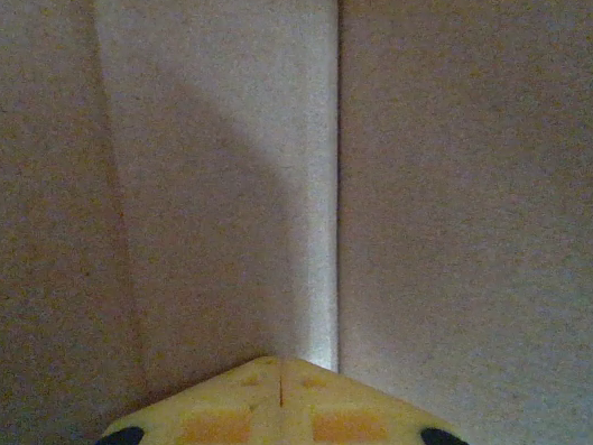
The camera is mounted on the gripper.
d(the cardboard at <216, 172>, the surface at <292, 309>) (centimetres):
3.9
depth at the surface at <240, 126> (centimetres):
8.2
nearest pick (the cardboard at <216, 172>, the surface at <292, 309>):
cardboard at <216, 172>
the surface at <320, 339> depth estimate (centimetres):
11.1
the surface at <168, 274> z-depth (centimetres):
7.8
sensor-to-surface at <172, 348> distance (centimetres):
8.2
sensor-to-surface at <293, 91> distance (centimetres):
8.9
